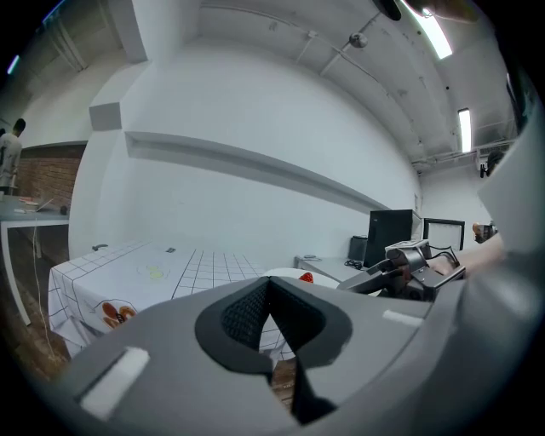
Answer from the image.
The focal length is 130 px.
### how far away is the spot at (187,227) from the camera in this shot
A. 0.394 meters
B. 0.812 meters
B

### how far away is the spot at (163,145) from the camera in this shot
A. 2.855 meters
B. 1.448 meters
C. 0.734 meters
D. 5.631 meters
C

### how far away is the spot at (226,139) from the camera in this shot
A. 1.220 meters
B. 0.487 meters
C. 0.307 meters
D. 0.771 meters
D

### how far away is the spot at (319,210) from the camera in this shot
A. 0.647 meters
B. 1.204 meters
B

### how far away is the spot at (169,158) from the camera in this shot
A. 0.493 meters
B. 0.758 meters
B

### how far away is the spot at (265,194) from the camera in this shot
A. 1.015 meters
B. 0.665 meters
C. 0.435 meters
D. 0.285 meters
A

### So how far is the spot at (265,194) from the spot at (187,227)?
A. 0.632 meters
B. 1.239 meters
A

